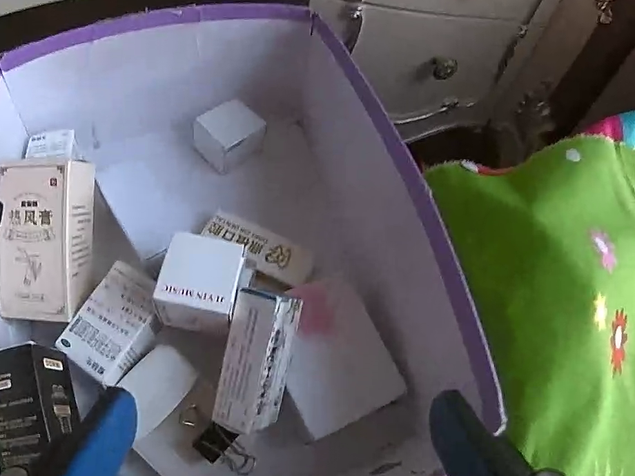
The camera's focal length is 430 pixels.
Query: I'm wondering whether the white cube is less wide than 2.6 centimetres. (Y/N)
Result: N
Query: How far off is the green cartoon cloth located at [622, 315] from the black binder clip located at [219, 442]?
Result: My estimate is 23.3 centimetres.
